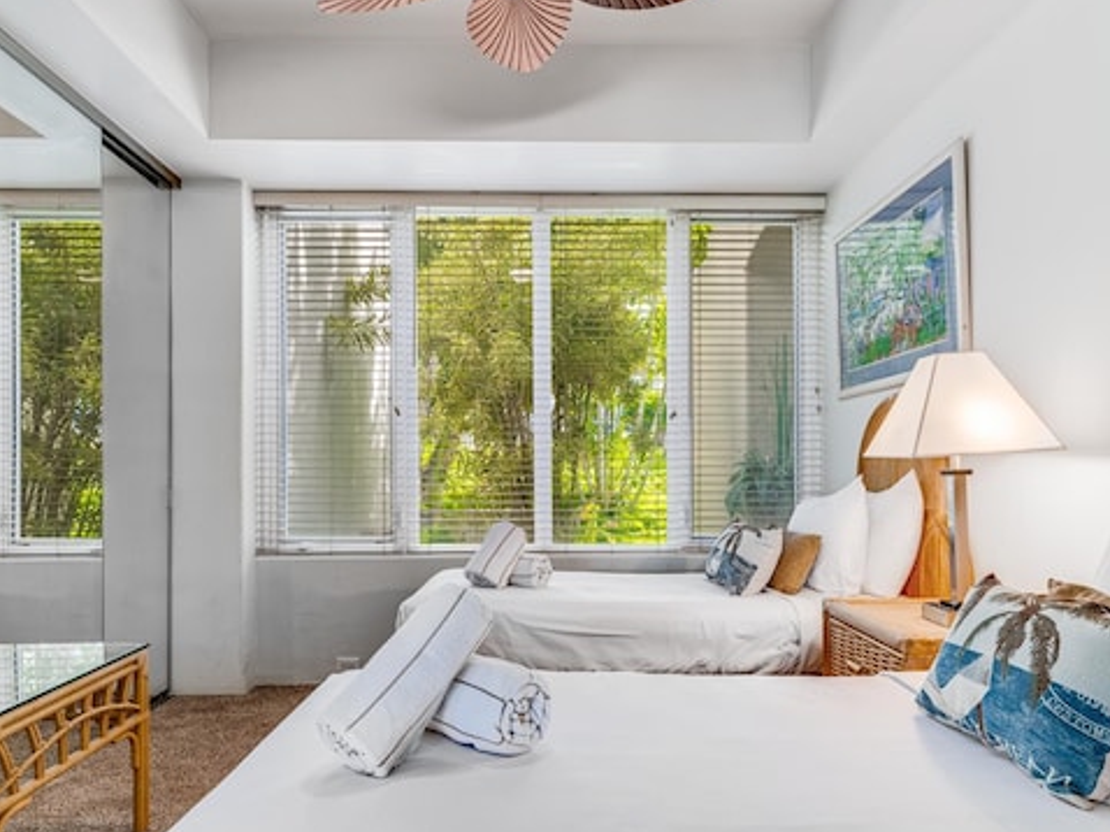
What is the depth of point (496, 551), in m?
3.79
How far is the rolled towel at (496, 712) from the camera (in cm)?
162.9
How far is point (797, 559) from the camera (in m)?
3.59
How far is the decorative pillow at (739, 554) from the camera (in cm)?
364.3
